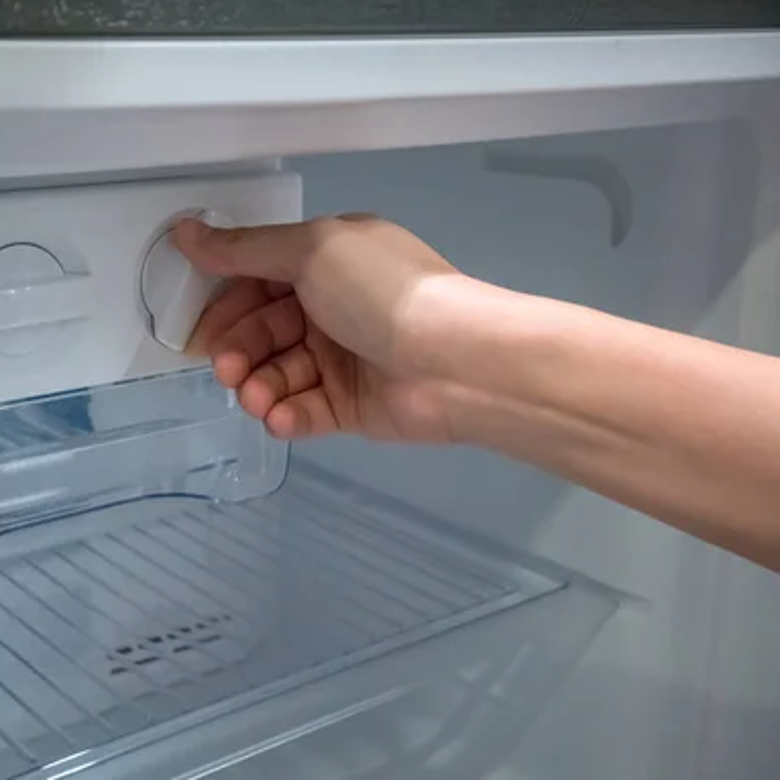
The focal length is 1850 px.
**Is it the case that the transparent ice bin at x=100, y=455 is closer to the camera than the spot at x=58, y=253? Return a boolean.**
false

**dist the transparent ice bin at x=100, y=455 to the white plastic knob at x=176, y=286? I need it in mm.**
approx. 135 mm

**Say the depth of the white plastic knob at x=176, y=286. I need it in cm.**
approx. 78.3 cm

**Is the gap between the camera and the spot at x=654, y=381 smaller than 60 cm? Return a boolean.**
false

